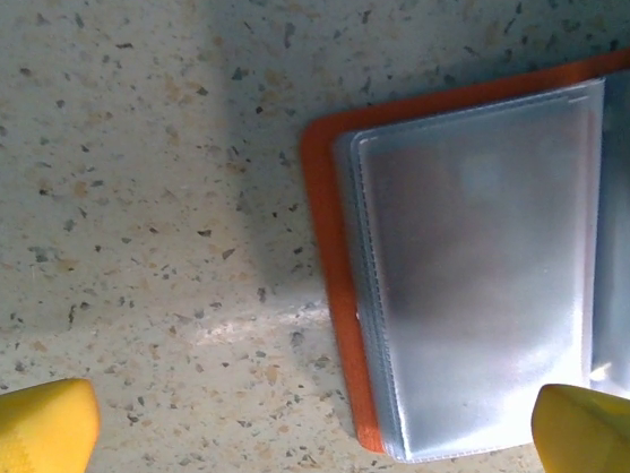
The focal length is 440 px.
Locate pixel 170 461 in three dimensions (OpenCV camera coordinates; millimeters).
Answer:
(-43, 66, 128)

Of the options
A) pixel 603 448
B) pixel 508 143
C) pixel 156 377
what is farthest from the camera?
pixel 156 377

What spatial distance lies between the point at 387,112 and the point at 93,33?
0.213 feet

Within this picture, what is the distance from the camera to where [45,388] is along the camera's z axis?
0.083 metres

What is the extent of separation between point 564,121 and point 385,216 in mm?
44

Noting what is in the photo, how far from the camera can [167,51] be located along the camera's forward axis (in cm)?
9.3

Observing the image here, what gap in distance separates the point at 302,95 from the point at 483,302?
0.066 meters

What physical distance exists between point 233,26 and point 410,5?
0.127ft

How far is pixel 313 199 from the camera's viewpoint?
0.107 m

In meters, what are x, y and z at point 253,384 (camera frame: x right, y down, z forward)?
(-0.017, 0.042, 0.123)

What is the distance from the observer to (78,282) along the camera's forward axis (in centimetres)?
10.7

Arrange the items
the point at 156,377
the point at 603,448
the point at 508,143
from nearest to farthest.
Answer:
the point at 603,448 < the point at 508,143 < the point at 156,377

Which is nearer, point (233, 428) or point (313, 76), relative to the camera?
point (313, 76)

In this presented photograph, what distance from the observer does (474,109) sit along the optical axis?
9.5 centimetres

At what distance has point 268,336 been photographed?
0.119 meters

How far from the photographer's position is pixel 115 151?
9.8 centimetres

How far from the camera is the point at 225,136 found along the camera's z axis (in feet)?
0.330

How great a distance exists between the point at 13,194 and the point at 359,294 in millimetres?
84

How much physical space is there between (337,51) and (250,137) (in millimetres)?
27

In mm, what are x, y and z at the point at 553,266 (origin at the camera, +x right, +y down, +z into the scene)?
(58, 7, 106)

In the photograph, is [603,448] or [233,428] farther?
[233,428]

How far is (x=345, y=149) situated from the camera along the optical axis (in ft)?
0.315
